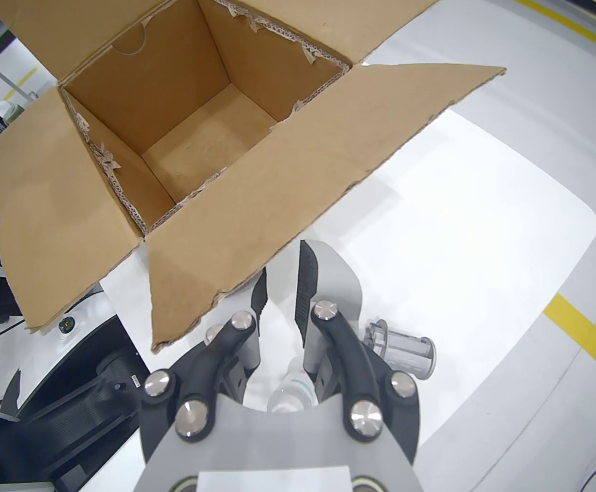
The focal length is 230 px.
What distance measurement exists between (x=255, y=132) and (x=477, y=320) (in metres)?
0.42

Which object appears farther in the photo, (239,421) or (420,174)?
(420,174)

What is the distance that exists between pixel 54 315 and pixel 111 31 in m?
0.36

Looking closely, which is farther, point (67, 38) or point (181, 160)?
point (181, 160)

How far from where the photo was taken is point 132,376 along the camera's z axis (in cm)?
64.3

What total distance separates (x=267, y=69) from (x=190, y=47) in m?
0.16

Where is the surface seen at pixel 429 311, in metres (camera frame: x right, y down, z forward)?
(0.157, 0.082, 0.284)

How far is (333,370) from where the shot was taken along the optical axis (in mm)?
76

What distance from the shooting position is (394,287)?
29.6 cm

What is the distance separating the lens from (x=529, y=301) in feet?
0.89

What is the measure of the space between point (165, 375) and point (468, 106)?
5.065ft

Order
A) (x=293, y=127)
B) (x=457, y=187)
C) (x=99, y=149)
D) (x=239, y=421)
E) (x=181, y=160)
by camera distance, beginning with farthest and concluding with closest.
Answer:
1. (x=181, y=160)
2. (x=457, y=187)
3. (x=99, y=149)
4. (x=293, y=127)
5. (x=239, y=421)

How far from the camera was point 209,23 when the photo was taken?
0.33 metres

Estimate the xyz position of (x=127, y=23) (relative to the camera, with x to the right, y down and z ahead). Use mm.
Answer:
(-230, -301, 282)

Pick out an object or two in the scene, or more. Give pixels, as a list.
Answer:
- clear bottle [289, 392]

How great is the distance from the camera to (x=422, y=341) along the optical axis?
23.6cm

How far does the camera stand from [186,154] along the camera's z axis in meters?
0.40

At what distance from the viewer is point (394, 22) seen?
0.21 m
